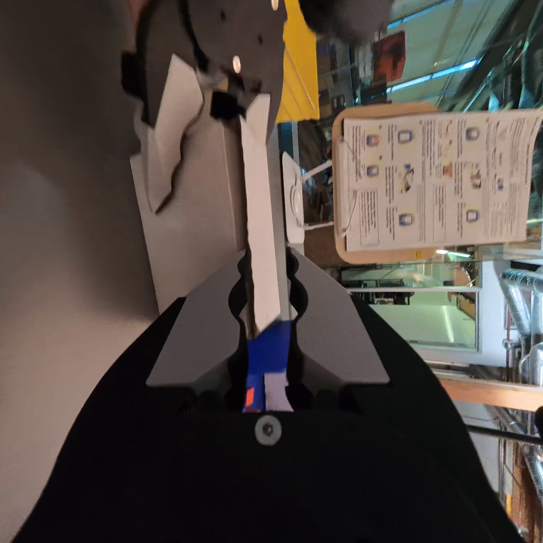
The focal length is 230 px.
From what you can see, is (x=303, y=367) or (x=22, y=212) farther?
(x=22, y=212)

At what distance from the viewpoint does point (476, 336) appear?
3441 mm

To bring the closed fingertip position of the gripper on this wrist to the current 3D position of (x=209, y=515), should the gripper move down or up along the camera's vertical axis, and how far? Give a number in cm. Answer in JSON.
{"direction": "down", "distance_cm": 5.5}

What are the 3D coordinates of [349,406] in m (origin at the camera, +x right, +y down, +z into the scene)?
(0.021, 0.037, 0.062)

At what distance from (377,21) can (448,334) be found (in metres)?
4.824

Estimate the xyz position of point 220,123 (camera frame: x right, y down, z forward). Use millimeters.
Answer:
(-33, -95, 146)

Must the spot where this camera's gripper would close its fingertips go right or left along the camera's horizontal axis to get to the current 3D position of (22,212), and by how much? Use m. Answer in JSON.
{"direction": "left", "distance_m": 0.146}

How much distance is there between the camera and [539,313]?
2572 mm

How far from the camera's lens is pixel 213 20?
126 mm

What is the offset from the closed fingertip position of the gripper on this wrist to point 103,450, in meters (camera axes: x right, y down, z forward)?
(-0.036, 0.053, -0.103)

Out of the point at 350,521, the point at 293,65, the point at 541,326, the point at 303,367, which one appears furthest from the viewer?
the point at 541,326

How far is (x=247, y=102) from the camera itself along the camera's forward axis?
0.574 ft

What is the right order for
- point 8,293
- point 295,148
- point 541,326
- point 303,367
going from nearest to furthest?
point 303,367
point 8,293
point 295,148
point 541,326

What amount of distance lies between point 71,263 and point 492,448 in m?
6.361

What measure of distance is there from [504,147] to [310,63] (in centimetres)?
46.1

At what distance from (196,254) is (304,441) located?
0.153 m

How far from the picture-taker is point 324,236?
287.3 cm

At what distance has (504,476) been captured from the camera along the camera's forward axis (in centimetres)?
380.9

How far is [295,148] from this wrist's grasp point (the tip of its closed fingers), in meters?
0.615

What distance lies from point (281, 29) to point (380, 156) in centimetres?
42.2

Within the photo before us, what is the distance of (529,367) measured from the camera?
2.470m

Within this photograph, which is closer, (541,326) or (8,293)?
(8,293)

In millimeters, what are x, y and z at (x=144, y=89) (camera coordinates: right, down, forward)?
(-72, -103, 129)

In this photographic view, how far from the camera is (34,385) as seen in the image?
138 millimetres

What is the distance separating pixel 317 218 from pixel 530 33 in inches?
118.14

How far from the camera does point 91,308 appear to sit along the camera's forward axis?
16.8 centimetres

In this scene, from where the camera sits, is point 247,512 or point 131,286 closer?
point 247,512
